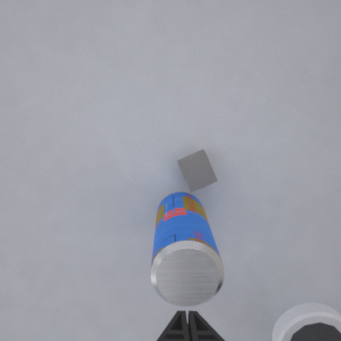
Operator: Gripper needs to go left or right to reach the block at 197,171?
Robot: right
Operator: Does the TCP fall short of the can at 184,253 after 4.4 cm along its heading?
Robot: yes
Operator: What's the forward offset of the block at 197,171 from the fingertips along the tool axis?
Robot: 207 mm
